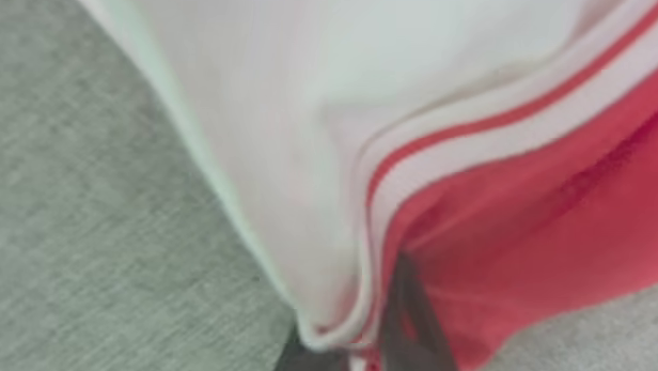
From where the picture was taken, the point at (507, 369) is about 100 millimeters away.
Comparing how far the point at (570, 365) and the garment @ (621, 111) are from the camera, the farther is the point at (570, 365).
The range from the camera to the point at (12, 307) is 96 millimeters.
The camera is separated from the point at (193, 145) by 82 millimeters.
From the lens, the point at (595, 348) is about 99 millimeters away.
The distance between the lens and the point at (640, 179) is 81 millimeters.
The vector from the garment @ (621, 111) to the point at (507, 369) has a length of 55 millimeters.
